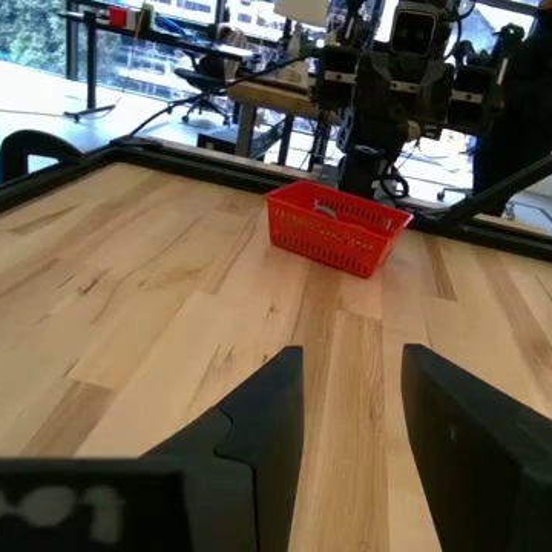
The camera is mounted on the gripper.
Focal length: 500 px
Operator: Is the width of the small red square plastic bin at 331,227 above 8 centimeters? Yes or no?
Robot: Yes.
